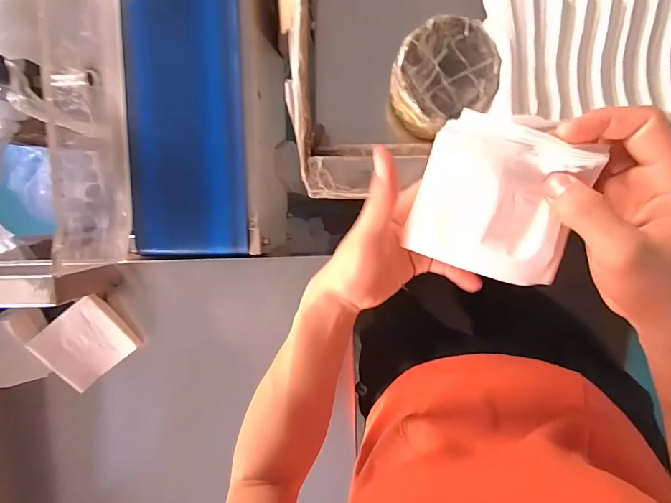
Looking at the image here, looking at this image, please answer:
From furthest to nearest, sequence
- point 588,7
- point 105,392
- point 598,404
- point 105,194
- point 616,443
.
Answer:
point 105,392 → point 105,194 → point 598,404 → point 616,443 → point 588,7

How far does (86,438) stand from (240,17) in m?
0.686

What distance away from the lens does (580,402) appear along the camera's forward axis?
15.37 inches

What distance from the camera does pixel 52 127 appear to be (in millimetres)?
372

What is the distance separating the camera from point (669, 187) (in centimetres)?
22.1

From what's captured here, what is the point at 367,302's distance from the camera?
0.330 metres

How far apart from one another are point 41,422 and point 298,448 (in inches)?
19.20

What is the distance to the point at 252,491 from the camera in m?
0.355

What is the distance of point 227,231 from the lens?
48.9 centimetres

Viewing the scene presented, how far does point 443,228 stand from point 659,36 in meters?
0.226

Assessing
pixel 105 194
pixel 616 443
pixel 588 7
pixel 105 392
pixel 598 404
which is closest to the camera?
pixel 588 7

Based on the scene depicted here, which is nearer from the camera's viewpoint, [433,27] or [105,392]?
[433,27]

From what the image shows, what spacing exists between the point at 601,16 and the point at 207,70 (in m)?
0.385

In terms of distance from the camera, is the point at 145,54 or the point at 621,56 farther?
the point at 145,54

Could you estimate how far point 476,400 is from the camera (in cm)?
39.8

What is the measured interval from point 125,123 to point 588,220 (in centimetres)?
48.9

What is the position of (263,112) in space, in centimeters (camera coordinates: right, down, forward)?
(-9.1, -17.6, 50.8)

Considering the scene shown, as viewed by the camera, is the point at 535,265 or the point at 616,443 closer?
the point at 535,265

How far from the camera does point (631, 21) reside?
0.310m

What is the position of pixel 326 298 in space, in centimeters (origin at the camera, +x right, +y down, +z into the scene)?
(-0.8, 3.8, 32.2)

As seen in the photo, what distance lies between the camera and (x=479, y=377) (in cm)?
42.2

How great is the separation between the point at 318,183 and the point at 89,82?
27.4 centimetres

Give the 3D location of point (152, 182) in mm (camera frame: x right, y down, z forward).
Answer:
(-223, -84, 484)
